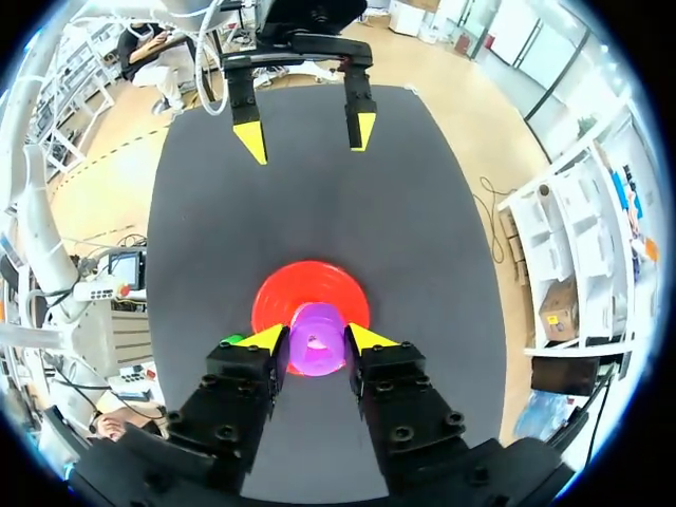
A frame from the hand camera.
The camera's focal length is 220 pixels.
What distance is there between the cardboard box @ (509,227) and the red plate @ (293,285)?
It's about 163.9 centimeters.
